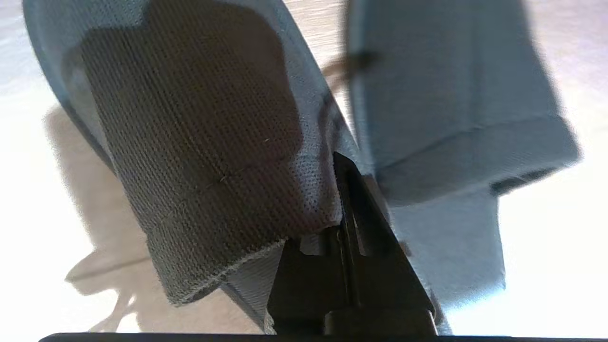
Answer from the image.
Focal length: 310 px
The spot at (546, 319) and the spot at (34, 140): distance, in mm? Approximately 372 millimetres.
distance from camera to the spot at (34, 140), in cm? Approximately 13.8 centimetres.
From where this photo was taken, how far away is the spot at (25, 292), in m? 0.144 metres, roughly.
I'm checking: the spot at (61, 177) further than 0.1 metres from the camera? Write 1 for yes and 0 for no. 1
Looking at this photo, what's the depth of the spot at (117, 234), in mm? 152 millimetres, roughly.
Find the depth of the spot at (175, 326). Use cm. Roughly 16.5 centimetres from the viewpoint.
